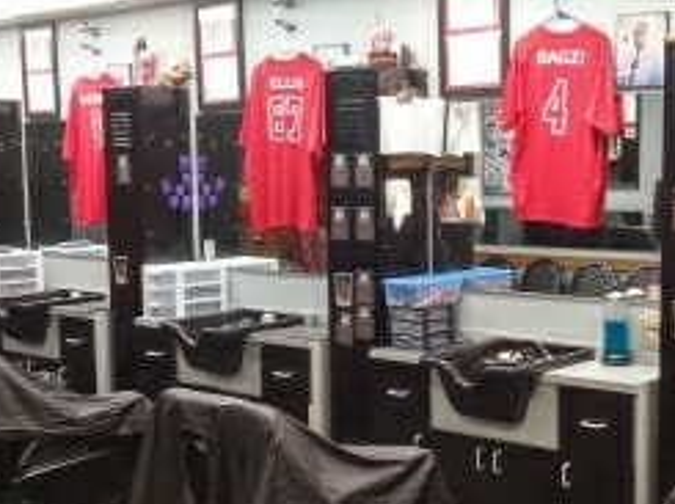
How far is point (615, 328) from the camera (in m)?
4.297
